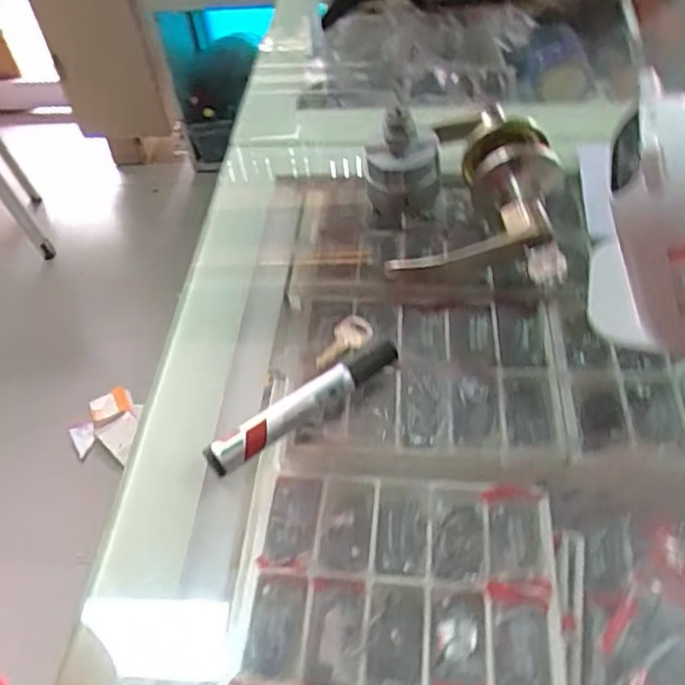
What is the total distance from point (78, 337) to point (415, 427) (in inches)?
68.05

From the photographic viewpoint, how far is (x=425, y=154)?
0.448 m

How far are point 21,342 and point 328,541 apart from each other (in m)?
1.797

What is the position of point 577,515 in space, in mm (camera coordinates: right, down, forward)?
(210, 155, 586)

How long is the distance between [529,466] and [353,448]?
0.483ft

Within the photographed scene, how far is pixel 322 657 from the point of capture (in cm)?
47.8

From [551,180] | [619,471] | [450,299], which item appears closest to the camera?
[551,180]

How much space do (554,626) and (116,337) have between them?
1.814 meters

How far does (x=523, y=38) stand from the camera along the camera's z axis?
1.115 m

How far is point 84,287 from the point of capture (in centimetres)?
200.4

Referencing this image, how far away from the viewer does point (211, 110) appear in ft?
6.049

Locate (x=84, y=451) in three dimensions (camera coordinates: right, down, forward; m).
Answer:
(-0.552, 0.234, 1.405)

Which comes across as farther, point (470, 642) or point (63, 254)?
point (63, 254)

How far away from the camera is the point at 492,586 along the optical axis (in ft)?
1.628

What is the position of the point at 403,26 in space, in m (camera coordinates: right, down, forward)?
(0.102, -0.525, 1.087)

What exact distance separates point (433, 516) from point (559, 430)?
0.132 metres

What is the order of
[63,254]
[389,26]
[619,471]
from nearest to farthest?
1. [619,471]
2. [389,26]
3. [63,254]

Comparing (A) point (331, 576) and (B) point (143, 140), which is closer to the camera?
(A) point (331, 576)

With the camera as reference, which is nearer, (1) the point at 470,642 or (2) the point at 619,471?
(1) the point at 470,642

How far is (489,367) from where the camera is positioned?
23.70 inches

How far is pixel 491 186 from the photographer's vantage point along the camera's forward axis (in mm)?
459

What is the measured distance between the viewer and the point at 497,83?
90.7 centimetres

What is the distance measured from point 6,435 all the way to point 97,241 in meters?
0.697
